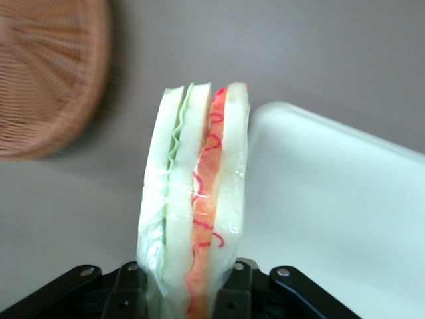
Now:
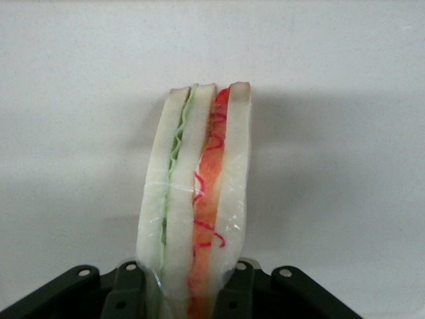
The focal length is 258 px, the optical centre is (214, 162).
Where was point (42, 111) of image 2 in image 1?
[310, 176]
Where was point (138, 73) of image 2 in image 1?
[367, 179]
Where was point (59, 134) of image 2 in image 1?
[310, 188]
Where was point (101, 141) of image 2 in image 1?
[328, 200]
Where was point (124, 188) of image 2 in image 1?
[323, 225]
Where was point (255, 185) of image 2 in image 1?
[391, 253]
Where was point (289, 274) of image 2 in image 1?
on the gripper
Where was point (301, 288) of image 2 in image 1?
on the gripper
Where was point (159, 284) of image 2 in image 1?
moved
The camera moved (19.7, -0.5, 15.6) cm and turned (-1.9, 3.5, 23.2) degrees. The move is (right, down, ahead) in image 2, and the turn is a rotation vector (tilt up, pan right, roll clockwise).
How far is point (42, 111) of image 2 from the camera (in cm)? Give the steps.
Same point in image 1: (310, 176)
Lens distortion: small
Without the rotation = (310, 176) rotated by (1.9, -3.5, -23.2) degrees = (289, 132)
Disparity in x = 289 - 42 = 247 px
Pixels from centre = 289 - 214 = 75 px
Depth = (focal length × move right - pixels from centre × move ahead) / disparity = (258 × 19.7 - 75 × 15.6) / 247 = (5082.6 - 1170) / 247 = 3912.6 / 247 = 15.8 cm
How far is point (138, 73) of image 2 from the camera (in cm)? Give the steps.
Same point in image 1: (367, 179)
Lens distortion: small
Without the rotation = (367, 179) rotated by (1.9, -3.5, -23.2) degrees = (340, 114)
Disparity in x = 340 - 138 = 202 px
Pixels from centre = 340 - 214 = 126 px
Depth = (focal length × move right - pixels from centre × move ahead) / disparity = (258 × 19.7 - 126 × 15.6) / 202 = (5082.6 - 1965.6) / 202 = 3117 / 202 = 15.4 cm
